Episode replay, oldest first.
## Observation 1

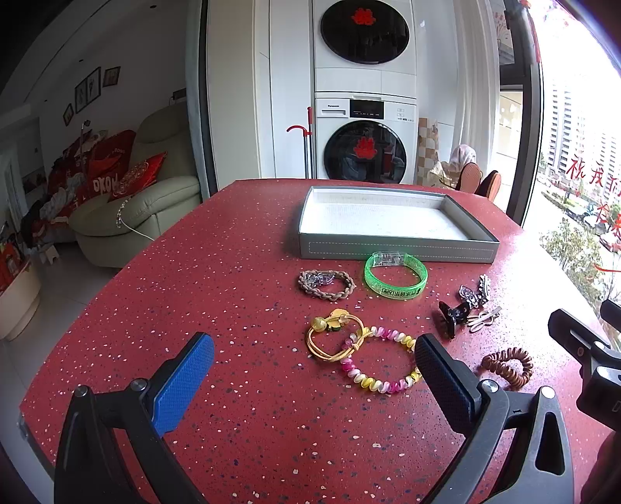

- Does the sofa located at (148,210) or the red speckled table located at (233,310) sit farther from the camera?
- The sofa
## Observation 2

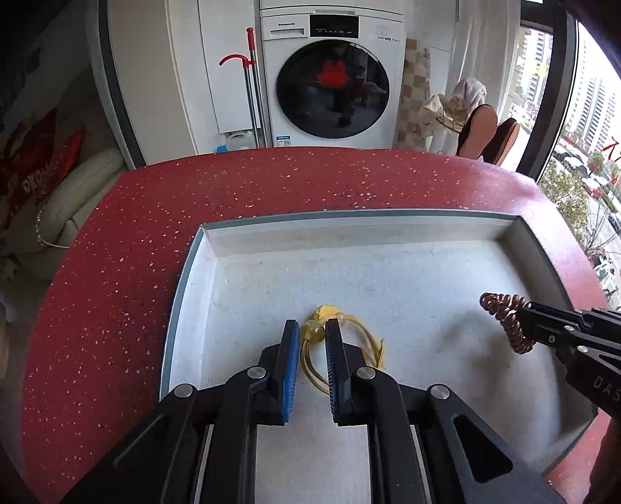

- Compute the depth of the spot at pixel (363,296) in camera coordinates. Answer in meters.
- 0.157 metres
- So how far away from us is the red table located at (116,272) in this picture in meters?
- 0.180 metres
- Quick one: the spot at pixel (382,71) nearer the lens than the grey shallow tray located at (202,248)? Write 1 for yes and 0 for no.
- 0
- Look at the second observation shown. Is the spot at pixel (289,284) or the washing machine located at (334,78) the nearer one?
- The spot at pixel (289,284)
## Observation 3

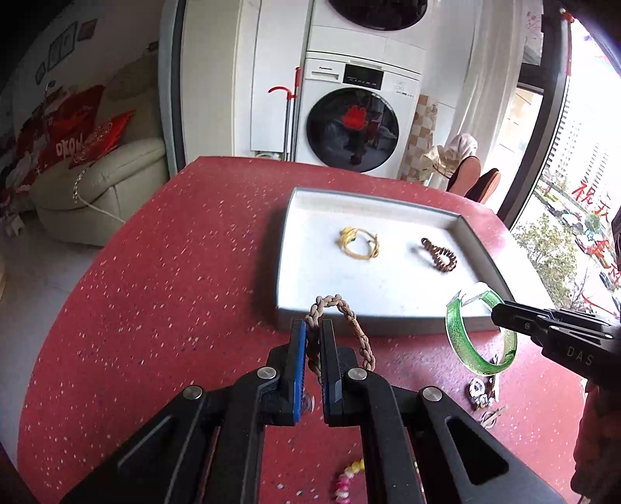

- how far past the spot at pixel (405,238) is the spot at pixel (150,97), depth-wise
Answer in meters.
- 0.532 metres
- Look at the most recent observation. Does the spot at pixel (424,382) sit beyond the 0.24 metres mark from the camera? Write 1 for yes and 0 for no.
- 0
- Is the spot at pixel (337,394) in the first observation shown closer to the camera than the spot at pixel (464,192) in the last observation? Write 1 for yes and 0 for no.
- 1
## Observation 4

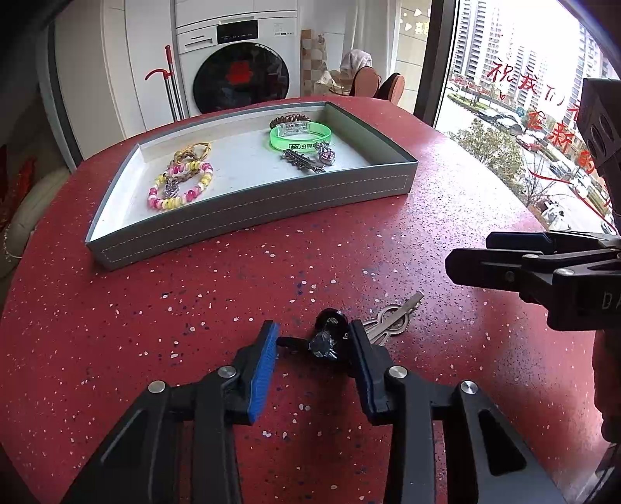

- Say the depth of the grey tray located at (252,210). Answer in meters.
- 0.166 metres
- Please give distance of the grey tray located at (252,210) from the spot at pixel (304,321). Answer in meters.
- 0.087 metres
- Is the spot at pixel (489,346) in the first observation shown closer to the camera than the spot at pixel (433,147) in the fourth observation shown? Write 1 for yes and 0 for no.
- 1
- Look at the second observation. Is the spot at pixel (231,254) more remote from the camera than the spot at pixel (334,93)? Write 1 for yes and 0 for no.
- 0
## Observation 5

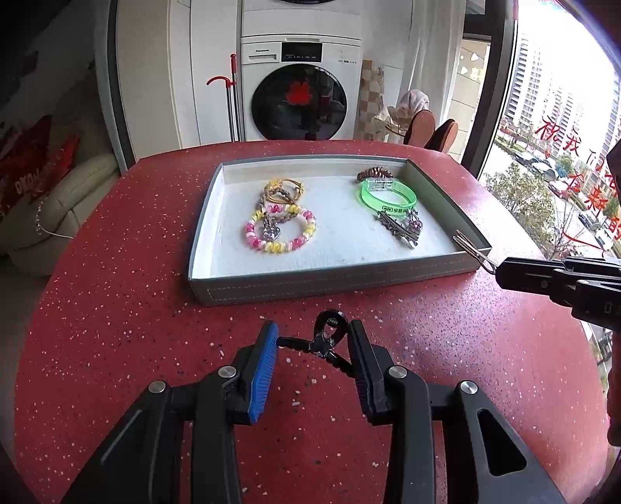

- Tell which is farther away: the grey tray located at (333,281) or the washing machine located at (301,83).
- The washing machine
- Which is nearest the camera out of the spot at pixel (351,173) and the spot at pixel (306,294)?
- The spot at pixel (306,294)
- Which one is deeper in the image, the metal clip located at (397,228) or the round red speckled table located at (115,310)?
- The metal clip
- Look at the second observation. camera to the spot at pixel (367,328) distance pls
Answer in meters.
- 0.143 metres
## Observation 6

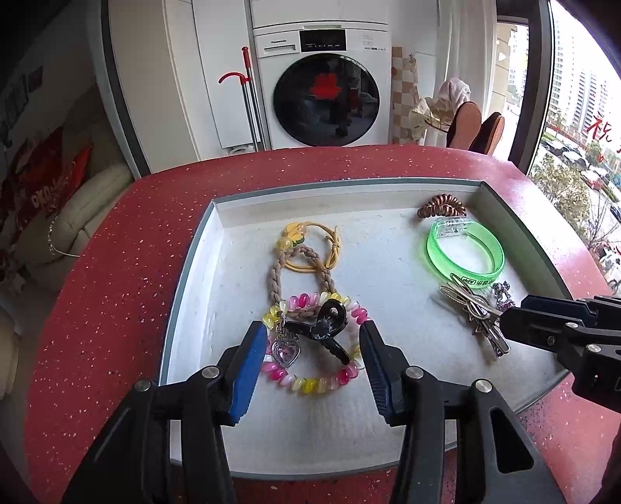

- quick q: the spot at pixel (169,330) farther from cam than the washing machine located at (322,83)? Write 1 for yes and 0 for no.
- 0
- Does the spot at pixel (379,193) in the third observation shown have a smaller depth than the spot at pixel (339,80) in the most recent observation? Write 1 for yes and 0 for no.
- 1
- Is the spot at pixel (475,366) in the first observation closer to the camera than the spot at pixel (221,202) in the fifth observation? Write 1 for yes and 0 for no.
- 1
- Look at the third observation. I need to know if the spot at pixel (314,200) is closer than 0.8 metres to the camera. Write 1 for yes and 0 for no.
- 1
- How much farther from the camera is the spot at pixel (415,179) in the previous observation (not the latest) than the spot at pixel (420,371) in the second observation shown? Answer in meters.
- 0.203 metres
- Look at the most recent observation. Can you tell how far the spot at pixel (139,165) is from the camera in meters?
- 0.795 metres
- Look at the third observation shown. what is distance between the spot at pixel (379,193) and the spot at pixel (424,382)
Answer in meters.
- 0.352 metres
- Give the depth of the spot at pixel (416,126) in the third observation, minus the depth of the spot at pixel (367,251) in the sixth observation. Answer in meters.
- 0.909 metres
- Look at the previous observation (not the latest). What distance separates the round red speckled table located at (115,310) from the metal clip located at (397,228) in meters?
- 0.306 metres
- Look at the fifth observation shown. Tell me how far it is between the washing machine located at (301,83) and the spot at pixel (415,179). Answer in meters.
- 1.002 metres
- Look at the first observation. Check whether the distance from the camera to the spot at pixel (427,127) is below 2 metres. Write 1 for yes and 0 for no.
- 1
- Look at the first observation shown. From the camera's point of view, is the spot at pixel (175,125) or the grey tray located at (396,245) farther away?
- The spot at pixel (175,125)
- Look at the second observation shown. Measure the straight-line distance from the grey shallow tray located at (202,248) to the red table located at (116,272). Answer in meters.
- 0.122 metres
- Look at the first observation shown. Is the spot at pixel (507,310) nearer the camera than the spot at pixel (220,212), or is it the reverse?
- The spot at pixel (507,310)
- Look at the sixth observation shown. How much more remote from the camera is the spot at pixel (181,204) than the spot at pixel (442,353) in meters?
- 0.145 metres
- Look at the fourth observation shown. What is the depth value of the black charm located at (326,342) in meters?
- 0.110 metres
